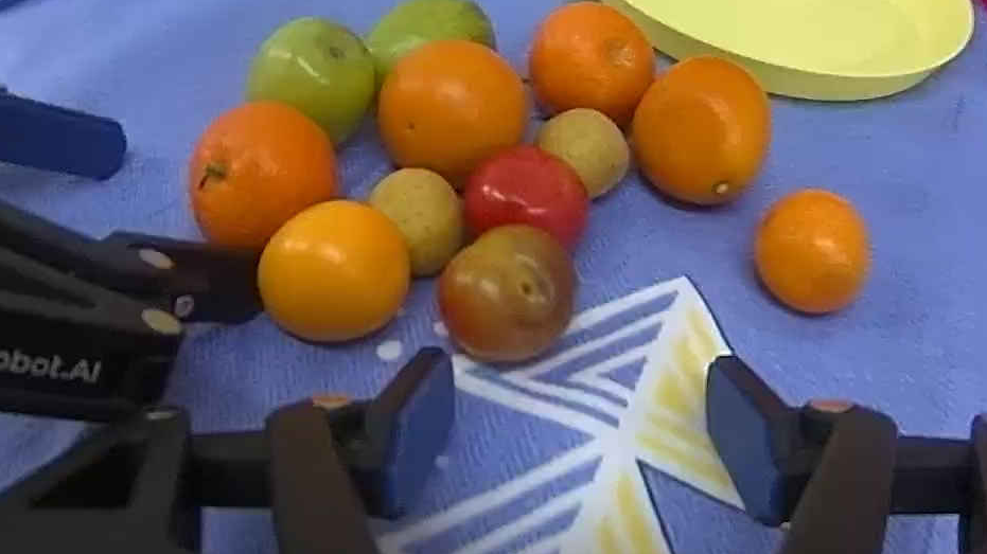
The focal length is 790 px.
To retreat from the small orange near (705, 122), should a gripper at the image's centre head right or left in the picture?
left
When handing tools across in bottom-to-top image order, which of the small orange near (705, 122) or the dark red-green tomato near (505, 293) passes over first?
the dark red-green tomato
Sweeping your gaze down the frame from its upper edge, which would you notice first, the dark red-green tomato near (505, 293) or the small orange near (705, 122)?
the small orange
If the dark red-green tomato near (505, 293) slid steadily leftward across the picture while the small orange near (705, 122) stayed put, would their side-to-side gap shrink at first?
no
